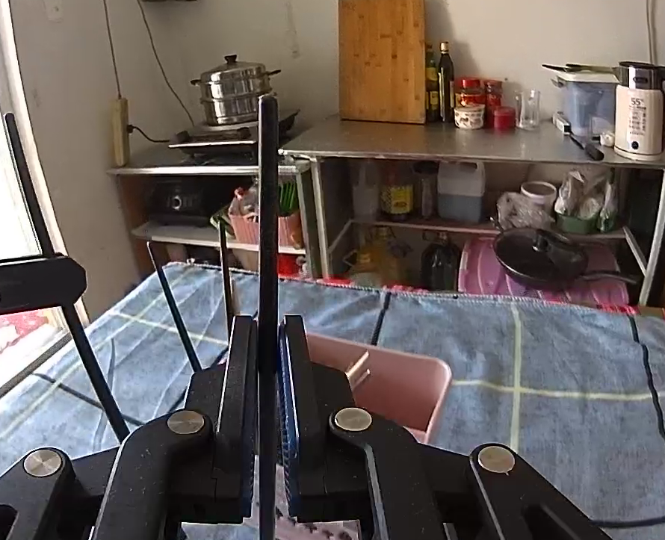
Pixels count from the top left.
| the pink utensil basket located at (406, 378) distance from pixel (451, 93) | 131.7 cm |
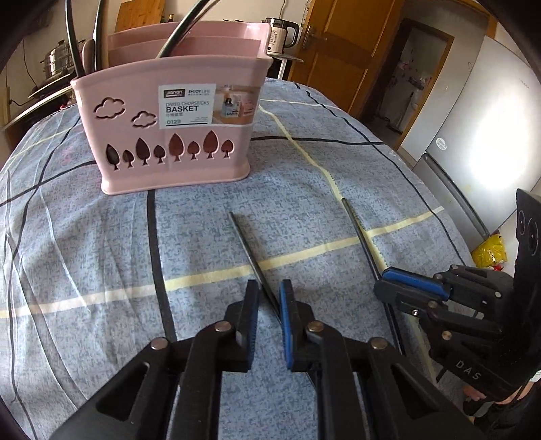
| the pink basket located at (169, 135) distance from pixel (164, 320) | 12.5 cm |
